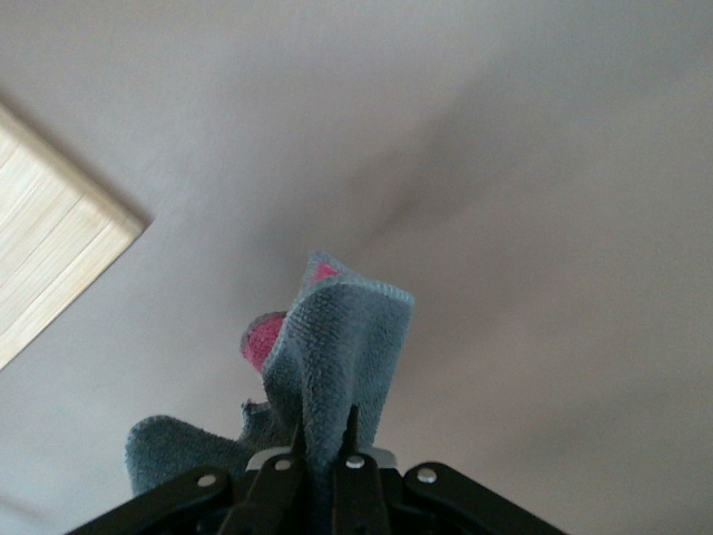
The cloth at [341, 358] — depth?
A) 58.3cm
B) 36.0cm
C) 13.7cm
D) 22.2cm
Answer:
C) 13.7cm
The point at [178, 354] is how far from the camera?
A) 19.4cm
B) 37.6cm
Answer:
B) 37.6cm
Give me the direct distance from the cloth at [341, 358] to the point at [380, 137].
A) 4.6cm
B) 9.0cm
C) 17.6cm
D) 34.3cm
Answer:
C) 17.6cm
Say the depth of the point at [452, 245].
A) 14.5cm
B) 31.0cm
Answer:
B) 31.0cm
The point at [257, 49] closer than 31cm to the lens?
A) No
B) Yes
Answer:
B) Yes
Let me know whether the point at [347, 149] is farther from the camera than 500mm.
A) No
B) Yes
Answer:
A) No
